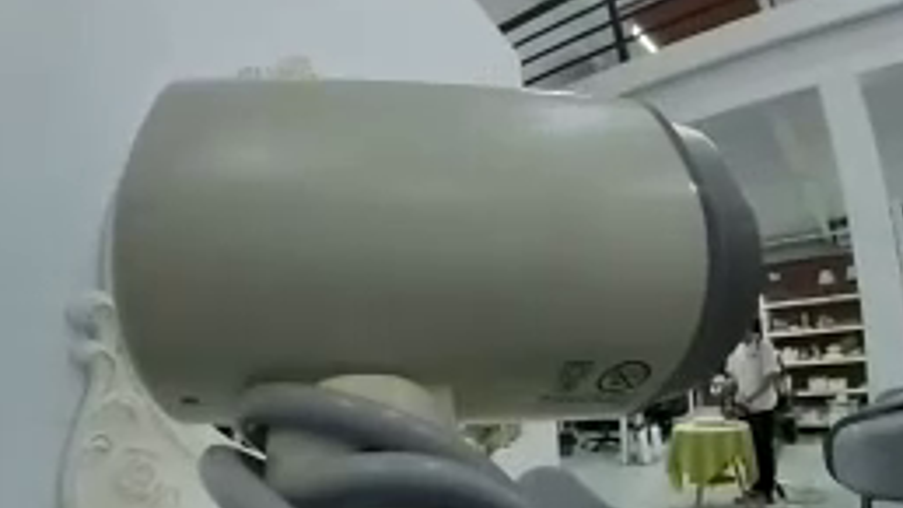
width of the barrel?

6.2cm

